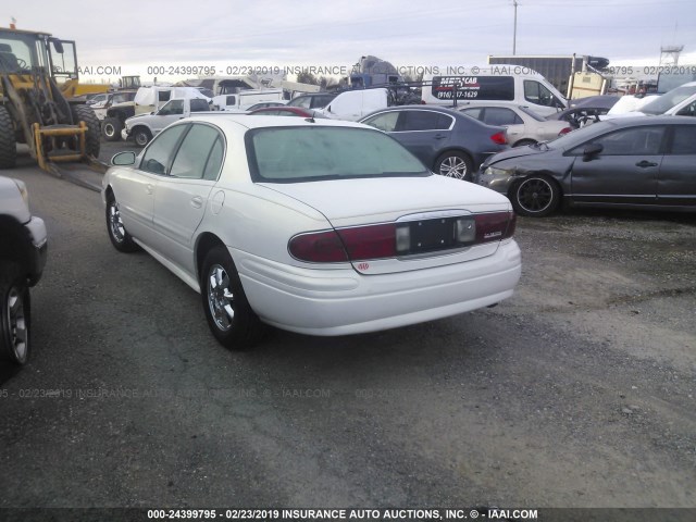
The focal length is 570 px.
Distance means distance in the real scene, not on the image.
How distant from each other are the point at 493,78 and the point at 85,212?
12.7 meters

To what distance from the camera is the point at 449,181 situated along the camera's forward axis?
4008mm

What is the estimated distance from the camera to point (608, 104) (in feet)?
72.2

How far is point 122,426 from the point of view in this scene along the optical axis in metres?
2.95

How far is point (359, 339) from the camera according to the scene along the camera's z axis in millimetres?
4012

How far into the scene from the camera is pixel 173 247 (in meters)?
4.40

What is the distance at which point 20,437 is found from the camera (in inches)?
113

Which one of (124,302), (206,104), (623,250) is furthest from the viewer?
(206,104)

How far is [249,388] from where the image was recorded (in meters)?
3.34

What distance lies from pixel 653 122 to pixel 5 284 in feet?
25.3

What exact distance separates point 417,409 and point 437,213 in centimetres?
112

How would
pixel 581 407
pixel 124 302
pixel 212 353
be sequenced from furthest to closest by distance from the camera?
pixel 124 302
pixel 212 353
pixel 581 407

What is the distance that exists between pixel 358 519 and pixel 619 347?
2.48 meters

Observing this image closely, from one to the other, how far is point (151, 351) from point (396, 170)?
6.92ft

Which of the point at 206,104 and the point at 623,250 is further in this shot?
the point at 206,104

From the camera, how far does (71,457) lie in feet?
8.88

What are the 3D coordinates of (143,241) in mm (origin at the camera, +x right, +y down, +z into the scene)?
(-1884, -175, 5238)

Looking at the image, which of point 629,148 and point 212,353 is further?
point 629,148

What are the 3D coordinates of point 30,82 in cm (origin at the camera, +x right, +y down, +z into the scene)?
(-732, -413, 1317)

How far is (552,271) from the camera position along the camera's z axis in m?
5.68

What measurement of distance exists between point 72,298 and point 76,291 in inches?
6.7

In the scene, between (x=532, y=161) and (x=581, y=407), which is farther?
(x=532, y=161)

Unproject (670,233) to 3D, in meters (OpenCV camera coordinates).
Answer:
(4.08, -0.35, 7.21)
